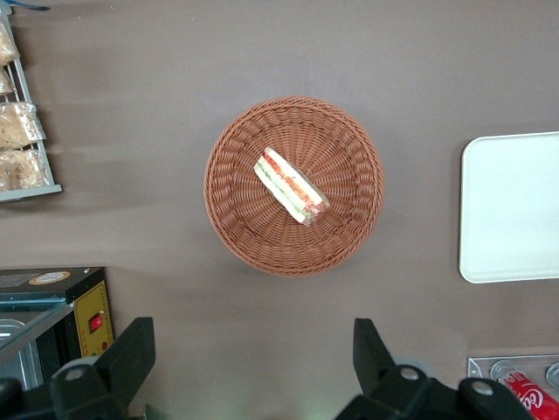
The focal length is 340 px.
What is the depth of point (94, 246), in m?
0.635
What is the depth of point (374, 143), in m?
0.590
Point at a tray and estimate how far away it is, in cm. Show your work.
Location: (510, 206)
Opposite edges: (508, 135), (508, 281)
Size in the image = 281 - 135 = 146 px
Actual size ~ 26.8 cm
Depth = focal length * actual size / size in the image = 340 * 26.8 / 146 = 62.4 cm
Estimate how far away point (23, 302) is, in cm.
52.5
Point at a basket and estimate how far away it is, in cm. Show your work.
Location: (235, 220)
Opposite edges: (230, 250), (357, 122)
Size in the image = sqrt((357 - 230)**2 + (250 - 122)**2) = 180 px
Actual size ~ 29.2 cm
Depth = focal length * actual size / size in the image = 340 * 29.2 / 180 = 55.2 cm
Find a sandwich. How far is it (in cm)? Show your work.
Location: (290, 185)
Opposite edges: (276, 199), (302, 173)
Size in the image = sqrt((302 - 276)**2 + (199 - 173)**2) = 37 px
Actual size ~ 5.5 cm
Depth = focal length * actual size / size in the image = 340 * 5.5 / 37 = 50.5 cm
